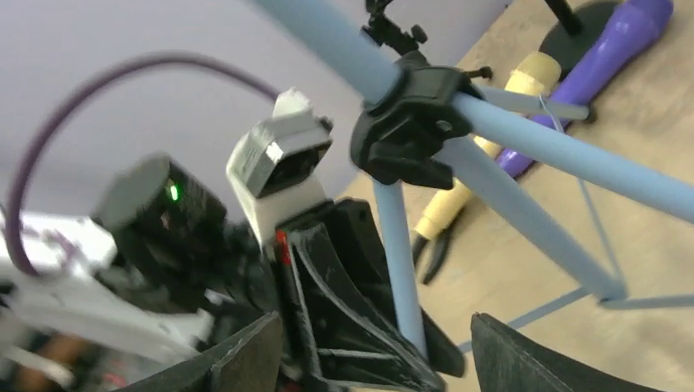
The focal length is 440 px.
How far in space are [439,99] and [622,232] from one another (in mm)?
277

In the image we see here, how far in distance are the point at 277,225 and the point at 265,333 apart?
13.8cm

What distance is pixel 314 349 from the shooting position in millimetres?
261

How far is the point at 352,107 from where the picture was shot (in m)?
0.730

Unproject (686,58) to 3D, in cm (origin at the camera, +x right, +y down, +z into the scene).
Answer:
(31.1, -12.6, 37.8)

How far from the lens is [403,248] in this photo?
0.212m

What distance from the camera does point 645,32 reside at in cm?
39.9

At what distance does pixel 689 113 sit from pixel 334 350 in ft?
1.160

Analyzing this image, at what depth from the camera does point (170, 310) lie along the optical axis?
13.31 inches

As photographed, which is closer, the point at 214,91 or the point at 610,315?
the point at 610,315

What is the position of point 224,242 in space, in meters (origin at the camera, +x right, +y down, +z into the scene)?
(-0.082, 0.032, 0.301)

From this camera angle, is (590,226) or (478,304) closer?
(590,226)

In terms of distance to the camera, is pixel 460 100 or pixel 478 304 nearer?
pixel 460 100

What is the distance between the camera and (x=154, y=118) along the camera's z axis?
696 millimetres

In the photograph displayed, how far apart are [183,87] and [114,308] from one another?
0.346 meters

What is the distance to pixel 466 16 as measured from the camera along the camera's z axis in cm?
68.9

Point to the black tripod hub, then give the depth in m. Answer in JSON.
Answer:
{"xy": [414, 122], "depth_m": 0.171}

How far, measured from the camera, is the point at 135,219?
265mm
